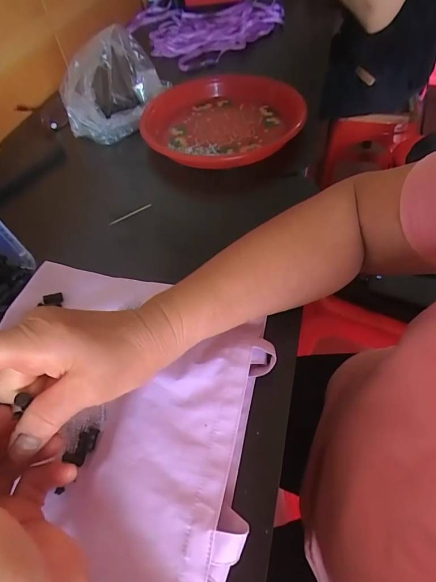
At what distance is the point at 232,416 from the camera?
267mm

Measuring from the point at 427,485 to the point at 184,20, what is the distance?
3.110 feet

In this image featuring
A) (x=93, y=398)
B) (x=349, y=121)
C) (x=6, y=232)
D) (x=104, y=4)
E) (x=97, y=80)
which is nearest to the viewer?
(x=93, y=398)

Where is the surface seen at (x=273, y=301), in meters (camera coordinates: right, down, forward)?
(0.046, 0.009, 0.296)

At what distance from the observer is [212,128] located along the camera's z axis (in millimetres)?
534

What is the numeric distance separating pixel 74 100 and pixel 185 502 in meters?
0.498

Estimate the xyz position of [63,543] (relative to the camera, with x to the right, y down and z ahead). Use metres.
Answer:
(-0.085, 0.138, 0.195)

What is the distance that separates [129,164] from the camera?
516 millimetres

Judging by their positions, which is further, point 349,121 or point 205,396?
point 349,121

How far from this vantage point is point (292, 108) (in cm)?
52.3

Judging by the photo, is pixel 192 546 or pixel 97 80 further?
pixel 97 80

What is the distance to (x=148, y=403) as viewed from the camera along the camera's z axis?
27.9cm

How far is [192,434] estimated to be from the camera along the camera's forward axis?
10.37 inches

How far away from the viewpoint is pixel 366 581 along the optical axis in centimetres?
24.4

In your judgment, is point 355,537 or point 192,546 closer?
point 192,546

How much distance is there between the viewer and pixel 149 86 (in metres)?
0.567

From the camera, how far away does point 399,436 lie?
241mm

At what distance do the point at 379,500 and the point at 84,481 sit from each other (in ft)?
0.686

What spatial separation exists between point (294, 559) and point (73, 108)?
2.100 ft

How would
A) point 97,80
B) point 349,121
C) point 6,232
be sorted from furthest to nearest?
1. point 349,121
2. point 97,80
3. point 6,232

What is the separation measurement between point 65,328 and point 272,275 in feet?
0.528

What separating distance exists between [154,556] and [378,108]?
1.257 meters

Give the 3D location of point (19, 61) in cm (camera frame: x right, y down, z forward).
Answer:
(-32.9, -38.0, 58.9)
